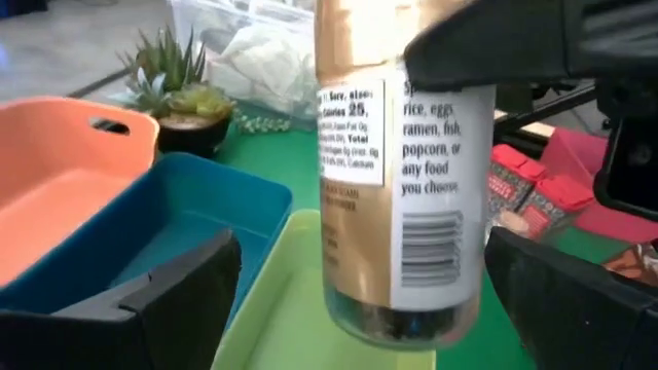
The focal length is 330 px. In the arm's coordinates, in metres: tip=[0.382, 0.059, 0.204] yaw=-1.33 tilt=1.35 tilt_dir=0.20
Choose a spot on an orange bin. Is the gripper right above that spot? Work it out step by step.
Orange bin: at (62, 163)
Where the gripper would land: (362, 246)
Error right in the image ~ -0.263 m
Error up in the image ~ 0.210 m
Image right, in the arm's axes = (cos(yaw), sin(yaw)) = (cos(-1.33), sin(-1.33)) = (0.238, -0.971)
Image up, in the arm's axes = (-sin(yaw), cos(yaw)) = (0.971, 0.238)
Move = error right * image right + error up * image up = -0.263 * (0.238, -0.971) + 0.210 * (0.971, 0.238) = (0.141, 0.305) m
New position = tip + move = (0.382, 0.059) + (0.141, 0.305) = (0.523, 0.364) m
Distance to move = sqrt(0.141**2 + 0.305**2) = 0.336 m
Lined up (within 0.02 m)? 0.336 >= 0.02, so no
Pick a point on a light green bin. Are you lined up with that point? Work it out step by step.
Light green bin: at (283, 307)
Where the gripper would land: (362, 246)
Error right in the image ~ -0.020 m
Error up in the image ~ 0.100 m (measured in the arm's xy plane; from this camera angle, the point appears below the landing spot)
Image right, in the arm's axes = (cos(yaw), sin(yaw)) = (cos(-1.33), sin(-1.33)) = (0.238, -0.971)
Image up, in the arm's axes = (-sin(yaw), cos(yaw)) = (0.971, 0.238)
Move = error right * image right + error up * image up = -0.020 * (0.238, -0.971) + 0.100 * (0.971, 0.238) = (0.092, 0.043) m
New position = tip + move = (0.382, 0.059) + (0.092, 0.043) = (0.474, 0.102) m
Distance to move = sqrt(0.092**2 + 0.043**2) = 0.102 m
Lined up (within 0.02 m)? 0.102 >= 0.02, so no
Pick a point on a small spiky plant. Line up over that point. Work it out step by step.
Small spiky plant: at (179, 84)
Where the gripper would land: (362, 246)
Error right in the image ~ -0.172 m
Error up in the image ~ 0.288 m
Image right, in the arm's axes = (cos(yaw), sin(yaw)) = (cos(-1.33), sin(-1.33)) = (0.238, -0.971)
Image up, in the arm's axes = (-sin(yaw), cos(yaw)) = (0.971, 0.238)
Move = error right * image right + error up * image up = -0.172 * (0.238, -0.971) + 0.288 * (0.971, 0.238) = (0.239, 0.236) m
New position = tip + move = (0.382, 0.059) + (0.239, 0.236) = (0.621, 0.295) m
Distance to move = sqrt(0.239**2 + 0.236**2) = 0.336 m
Lined up to begin with (within 0.02 m)? 0.336 >= 0.02, so no
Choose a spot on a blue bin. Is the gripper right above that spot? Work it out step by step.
Blue bin: at (176, 222)
Where the gripper would land: (362, 246)
Error right in the image ~ -0.137 m
Error up in the image ~ 0.174 m
Image right, in the arm's axes = (cos(yaw), sin(yaw)) = (cos(-1.33), sin(-1.33)) = (0.238, -0.971)
Image up, in the arm's axes = (-sin(yaw), cos(yaw)) = (0.971, 0.238)
Move = error right * image right + error up * image up = -0.137 * (0.238, -0.971) + 0.174 * (0.971, 0.238) = (0.136, 0.174) m
New position = tip + move = (0.382, 0.059) + (0.136, 0.174) = (0.518, 0.233) m
Distance to move = sqrt(0.136**2 + 0.174**2) = 0.221 m
Lined up (within 0.02 m)? 0.221 >= 0.02, so no
